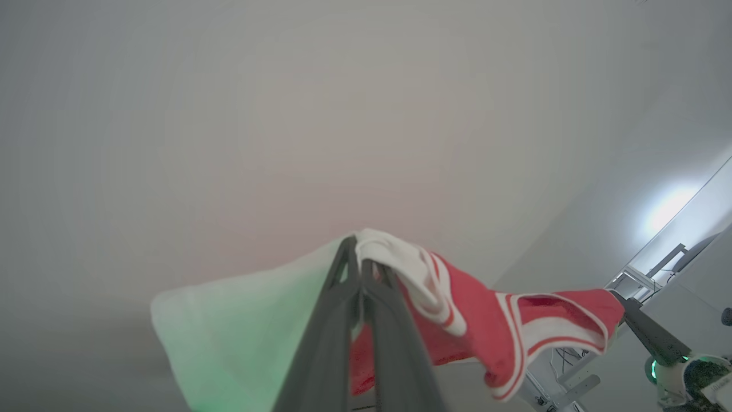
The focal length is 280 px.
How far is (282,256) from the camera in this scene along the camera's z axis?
307mm

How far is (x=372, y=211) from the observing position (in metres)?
0.322
